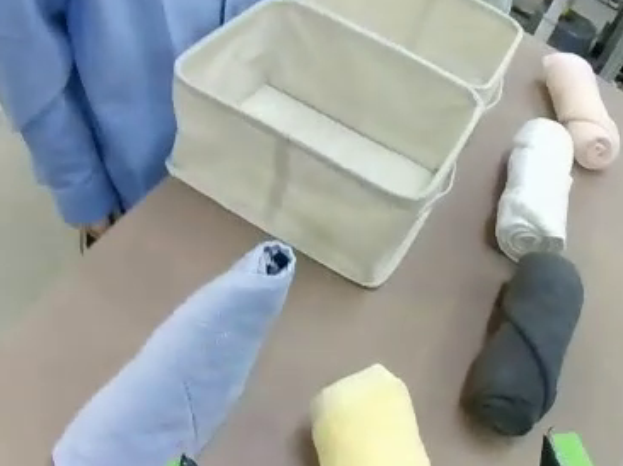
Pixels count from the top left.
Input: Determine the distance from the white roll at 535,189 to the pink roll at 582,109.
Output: 9.8 inches
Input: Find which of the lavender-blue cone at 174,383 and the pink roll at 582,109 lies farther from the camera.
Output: the pink roll
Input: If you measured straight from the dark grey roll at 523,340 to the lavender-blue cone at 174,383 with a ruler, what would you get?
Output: 13.2 inches
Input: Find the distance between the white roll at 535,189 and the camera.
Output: 27.3 inches
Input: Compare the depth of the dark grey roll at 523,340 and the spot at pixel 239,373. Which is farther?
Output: the dark grey roll at 523,340
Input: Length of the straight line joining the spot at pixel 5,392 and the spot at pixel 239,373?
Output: 8.8 inches
